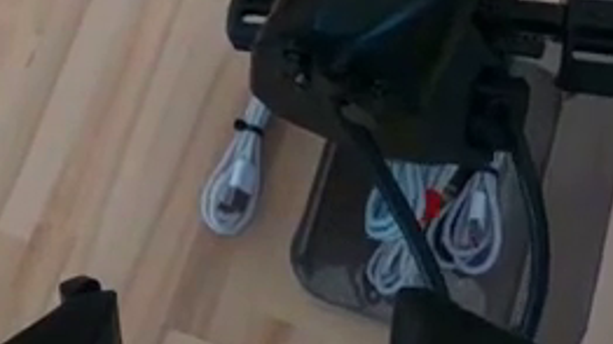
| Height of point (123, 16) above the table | 0.000 metres. |
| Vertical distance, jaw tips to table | 0.330 metres. |
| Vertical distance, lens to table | 0.441 metres. |
